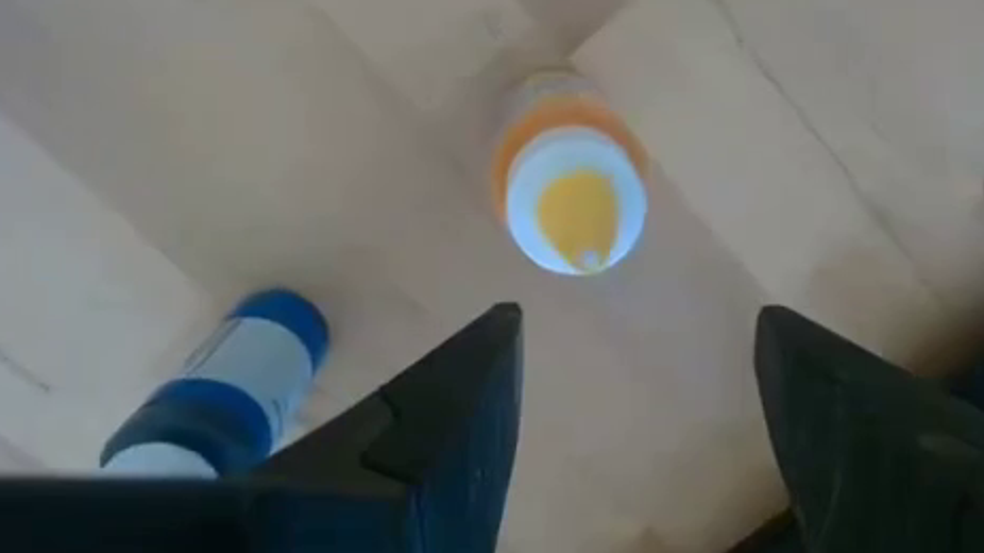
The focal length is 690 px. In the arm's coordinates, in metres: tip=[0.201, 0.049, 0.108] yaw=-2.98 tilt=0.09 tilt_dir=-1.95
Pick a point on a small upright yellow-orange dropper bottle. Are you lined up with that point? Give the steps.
Small upright yellow-orange dropper bottle: at (570, 203)
Going straight down, the gripper lands at: (592, 169)
Offset right in the image ~ -0.011 m
Offset up in the image ~ 0.016 m (as if seen from straight overhead; perspective puts the point's pixel below the landing spot)
Image right, in the arm's axes = (cos(yaw), sin(yaw)) = (cos(-2.98), sin(-2.98)) = (-0.987, -0.161)
Image up, in the arm's axes = (-sin(yaw), cos(yaw)) = (0.161, -0.987)
Move = offset right * image right + offset up * image up = -0.011 * (-0.987, -0.161) + 0.016 * (0.161, -0.987) = (0.013, -0.014) m
Goal = tip + move = (0.201, 0.049) + (0.013, -0.014) = (0.214, 0.035) m
Length of the move = sqrt(0.013**2 + (-0.014)**2) = 0.019 m
Lined up (within 0.02 m)? 0.019 < 0.02, so yes
